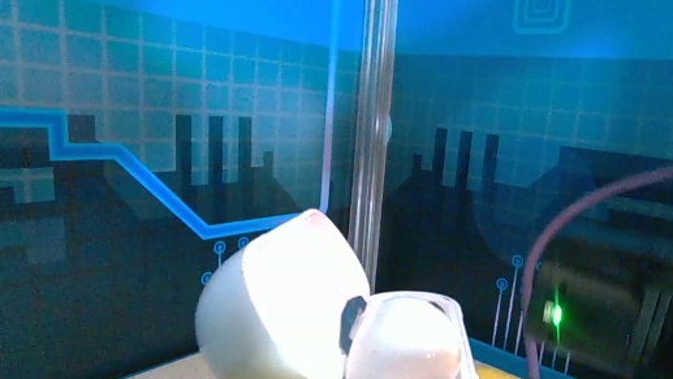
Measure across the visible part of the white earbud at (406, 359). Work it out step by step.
True span ~ 1.5 cm
Endpoints: (348, 359), (460, 359)
Span in the image = 460 - 348 = 112 px
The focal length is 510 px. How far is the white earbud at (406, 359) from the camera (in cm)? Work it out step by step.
Depth = focal length * true span / span in the image = 510 * 1.5 / 112 = 6.8 cm
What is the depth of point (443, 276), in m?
0.789
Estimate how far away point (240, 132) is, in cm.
65.7
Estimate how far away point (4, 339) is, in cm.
49.2
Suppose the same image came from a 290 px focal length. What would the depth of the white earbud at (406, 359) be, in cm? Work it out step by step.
Depth = focal length * true span / span in the image = 290 * 1.5 / 112 = 3.9 cm
